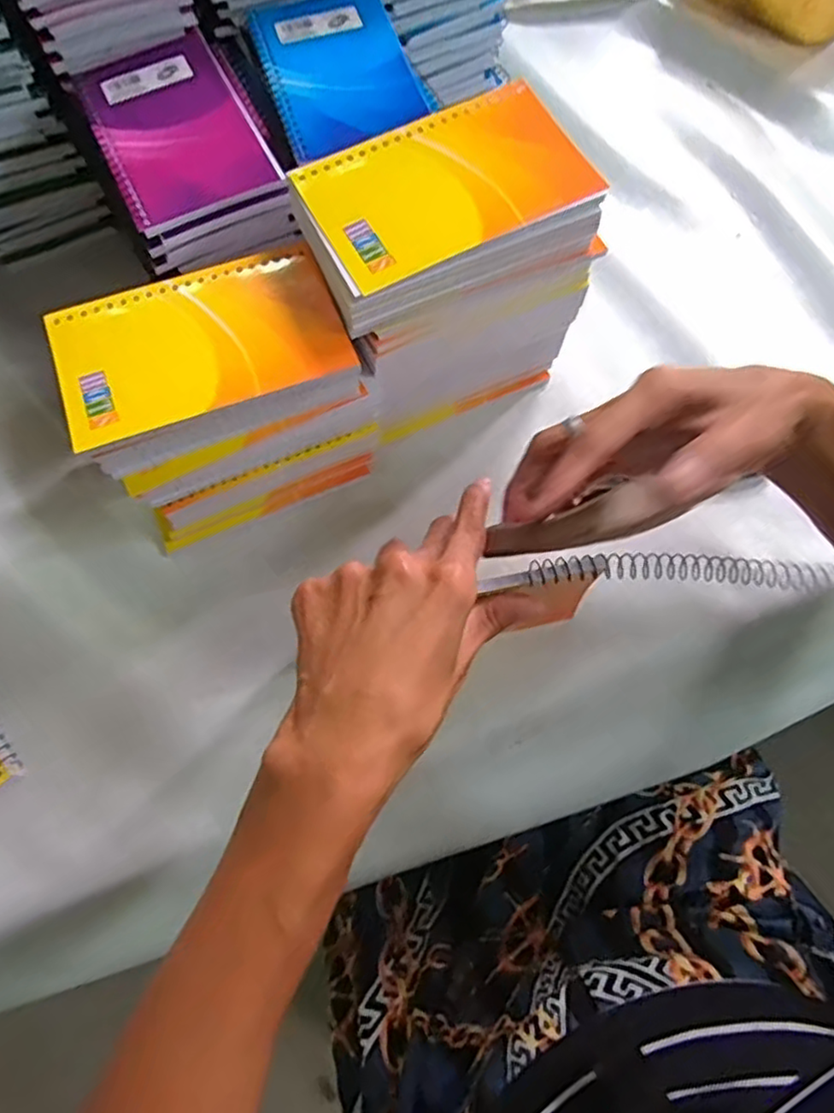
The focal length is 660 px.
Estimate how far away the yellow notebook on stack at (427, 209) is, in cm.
31.1
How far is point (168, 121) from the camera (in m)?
0.362
